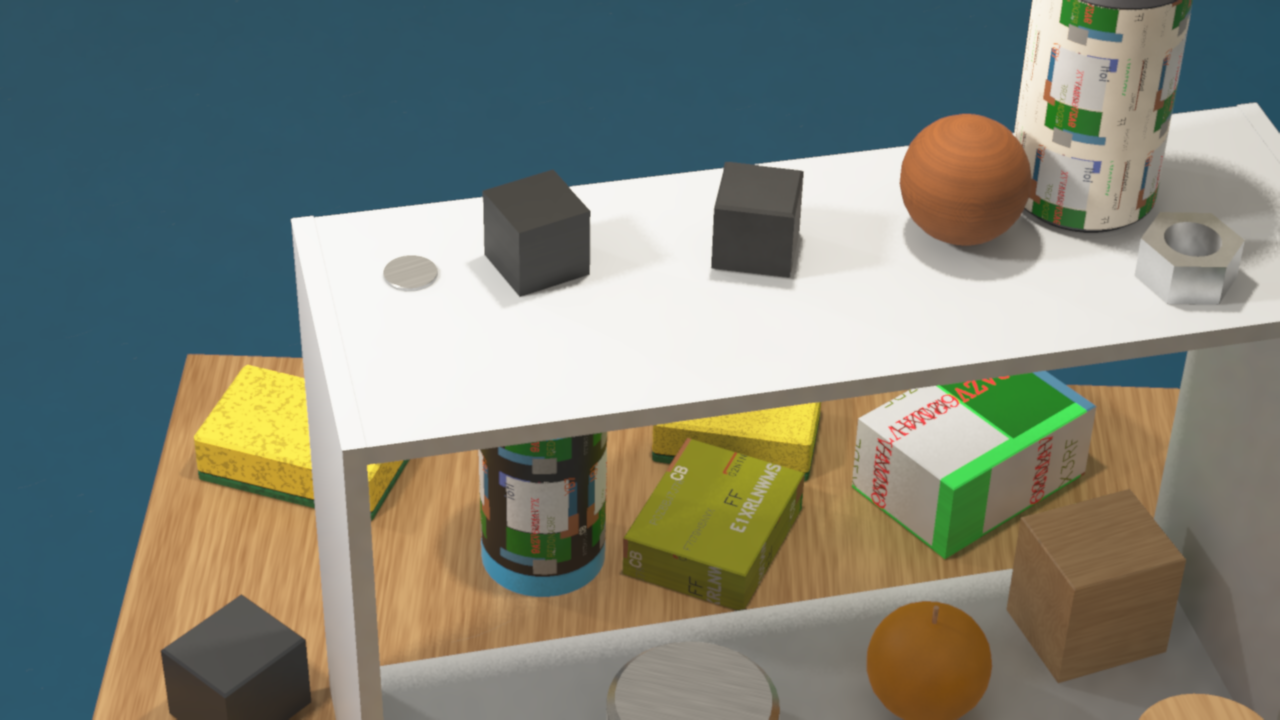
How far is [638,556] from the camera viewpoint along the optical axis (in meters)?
1.37

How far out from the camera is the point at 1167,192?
1.16m

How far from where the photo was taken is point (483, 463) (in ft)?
4.38

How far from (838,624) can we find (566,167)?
148.5cm

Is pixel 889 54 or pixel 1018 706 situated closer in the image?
pixel 1018 706

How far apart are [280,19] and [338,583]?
76.41 inches

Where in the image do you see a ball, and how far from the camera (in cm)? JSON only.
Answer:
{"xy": [965, 179], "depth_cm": 108.5}

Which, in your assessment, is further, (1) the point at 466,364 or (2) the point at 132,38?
(2) the point at 132,38

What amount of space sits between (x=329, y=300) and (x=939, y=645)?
36.7 centimetres

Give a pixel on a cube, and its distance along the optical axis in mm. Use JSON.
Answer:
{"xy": [757, 219], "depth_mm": 1085}

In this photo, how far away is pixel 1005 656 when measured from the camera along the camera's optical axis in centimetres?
133.0

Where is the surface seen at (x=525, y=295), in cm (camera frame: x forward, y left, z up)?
(109.0, 4.9, 2.7)

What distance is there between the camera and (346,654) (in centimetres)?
115.1

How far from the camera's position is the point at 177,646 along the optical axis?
50.05 inches

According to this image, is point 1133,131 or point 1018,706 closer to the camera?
point 1133,131

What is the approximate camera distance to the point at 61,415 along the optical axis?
244.7 cm

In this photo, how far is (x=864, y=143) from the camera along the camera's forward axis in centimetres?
282.4

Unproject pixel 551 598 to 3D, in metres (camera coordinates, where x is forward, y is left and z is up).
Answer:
(1.370, 0.047, -0.127)

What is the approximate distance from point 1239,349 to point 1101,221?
0.16 meters
